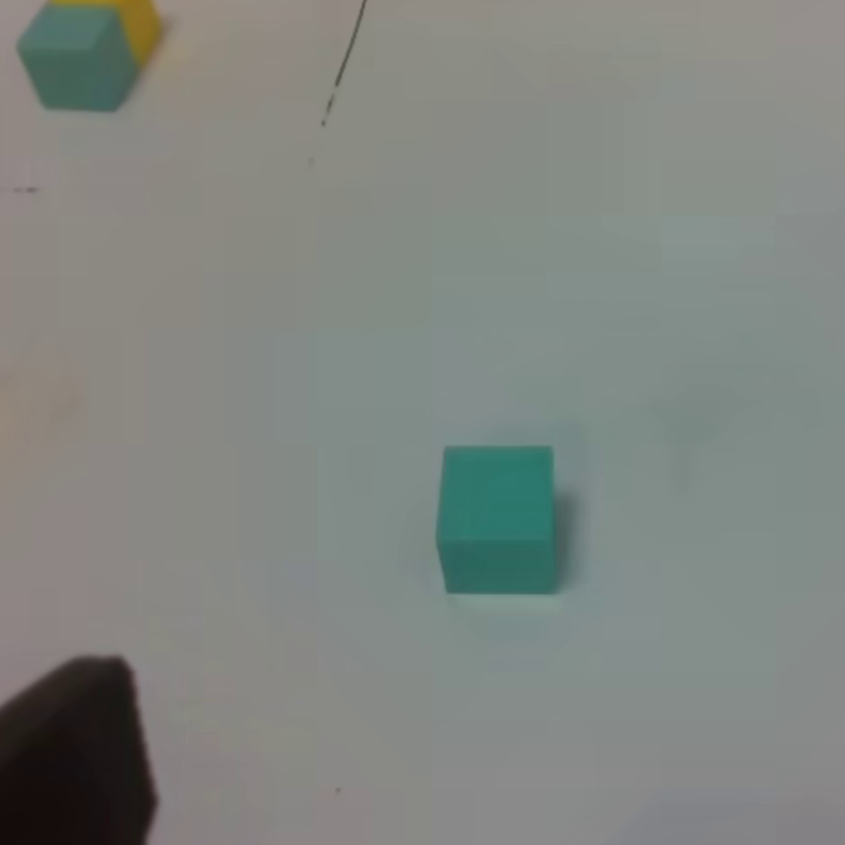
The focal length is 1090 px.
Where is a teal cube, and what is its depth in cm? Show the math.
Position in the image: (496, 496)
Edges: (497, 446), (497, 593)
Apparent size = 593 - 446 = 147 px
Physical size ≈ 5.3 cm
Depth = focal length × physical size / apparent size = 1090 × 5.3 / 147 = 39.3 cm
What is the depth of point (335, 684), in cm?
37.3
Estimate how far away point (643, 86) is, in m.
0.59
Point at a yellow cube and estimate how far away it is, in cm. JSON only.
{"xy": [142, 13], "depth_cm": 58.4}
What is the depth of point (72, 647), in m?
0.38
